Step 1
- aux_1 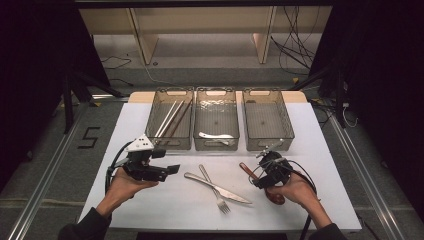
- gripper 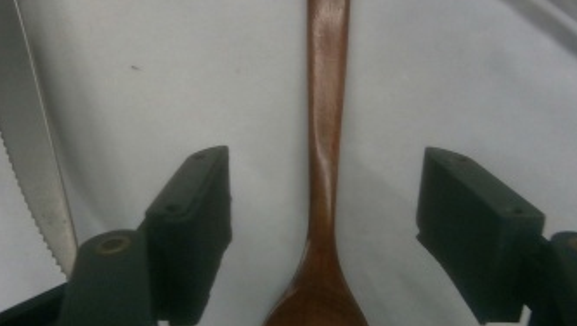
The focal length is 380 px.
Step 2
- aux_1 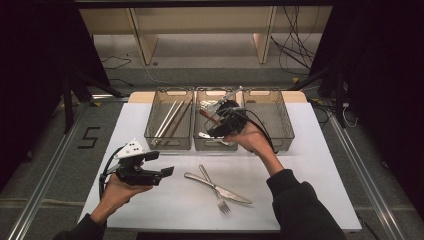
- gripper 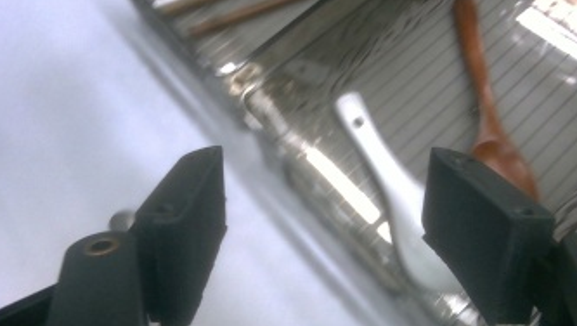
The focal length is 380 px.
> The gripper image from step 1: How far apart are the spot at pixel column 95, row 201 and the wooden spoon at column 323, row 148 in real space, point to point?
~8.6 centimeters
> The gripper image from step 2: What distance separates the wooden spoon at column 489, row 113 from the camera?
~23.7 centimeters
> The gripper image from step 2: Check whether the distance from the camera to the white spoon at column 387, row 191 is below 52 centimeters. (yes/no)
Yes
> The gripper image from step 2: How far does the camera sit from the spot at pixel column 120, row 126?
~27.0 centimeters
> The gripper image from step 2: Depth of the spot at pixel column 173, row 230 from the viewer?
~6.8 centimeters
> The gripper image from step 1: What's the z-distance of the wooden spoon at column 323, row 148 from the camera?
~12.9 centimeters
